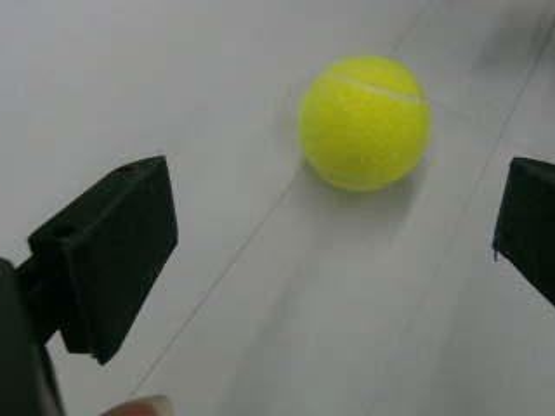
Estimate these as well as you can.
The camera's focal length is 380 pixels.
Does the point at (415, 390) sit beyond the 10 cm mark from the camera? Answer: yes
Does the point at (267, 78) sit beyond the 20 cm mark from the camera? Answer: yes
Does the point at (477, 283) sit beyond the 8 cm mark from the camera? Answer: yes
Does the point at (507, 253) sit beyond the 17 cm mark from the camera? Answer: no
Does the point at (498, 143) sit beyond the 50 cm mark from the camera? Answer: no
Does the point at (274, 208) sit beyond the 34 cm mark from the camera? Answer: no
